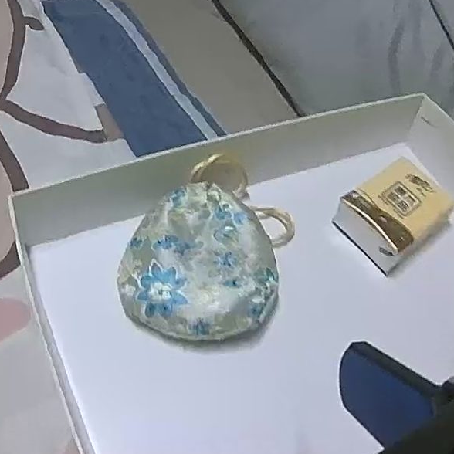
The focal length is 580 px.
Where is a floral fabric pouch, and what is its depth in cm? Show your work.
Position in the image: (202, 268)
Opposite edges: (153, 208), (266, 325)
Size in the image = √((266 - 153)² + (325 - 208)²) = 163 px
Physical size ≈ 9.4 cm
Distance from the camera = focal length · physical size / size in the image = 580 · 9.4 / 163 = 33.4 cm
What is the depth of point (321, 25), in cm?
46.5
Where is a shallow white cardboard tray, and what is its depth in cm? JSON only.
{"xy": [67, 221], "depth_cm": 34.9}
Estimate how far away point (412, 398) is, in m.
0.100
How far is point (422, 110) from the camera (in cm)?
40.2
